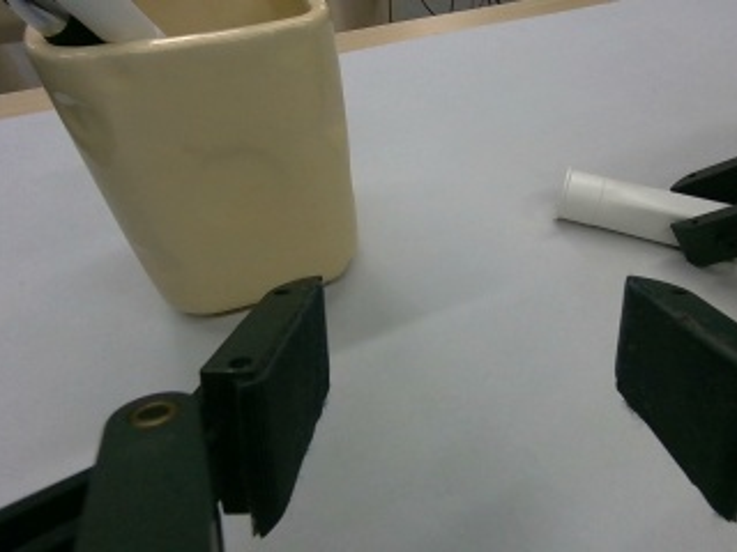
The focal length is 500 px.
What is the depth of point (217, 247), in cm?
17.8
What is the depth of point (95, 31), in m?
0.127
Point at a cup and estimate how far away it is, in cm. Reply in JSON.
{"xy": [201, 111], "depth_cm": 14.3}
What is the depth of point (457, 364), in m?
0.195
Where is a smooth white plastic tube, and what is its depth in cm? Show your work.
Position in the image: (634, 210)
Edges: (635, 235), (646, 187)
Size in the image = √((646 − 635)² + (235 − 187)²) = 49 px
True size ≈ 2.3 cm
Distance from the camera = focal length × true size / size in the image = 500 × 2.3 / 49 = 23.5 cm
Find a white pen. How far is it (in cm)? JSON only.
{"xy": [118, 28], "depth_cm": 12.8}
